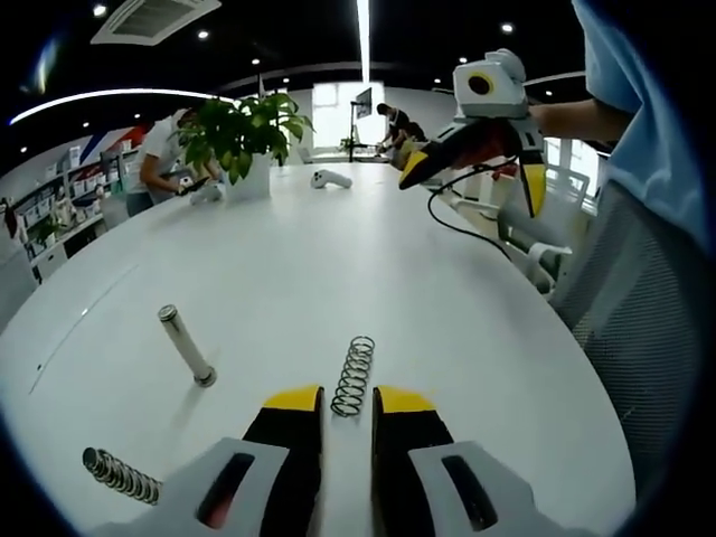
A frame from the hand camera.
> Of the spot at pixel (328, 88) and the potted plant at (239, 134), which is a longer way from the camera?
The spot at pixel (328, 88).
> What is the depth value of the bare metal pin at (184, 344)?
0.104 m.
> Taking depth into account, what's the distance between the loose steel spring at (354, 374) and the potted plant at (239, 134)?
0.599 m.
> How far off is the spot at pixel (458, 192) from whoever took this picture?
4.217 m.
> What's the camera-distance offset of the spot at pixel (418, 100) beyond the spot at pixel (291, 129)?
3.386 m.
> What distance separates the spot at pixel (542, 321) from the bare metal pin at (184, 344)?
0.279 m.
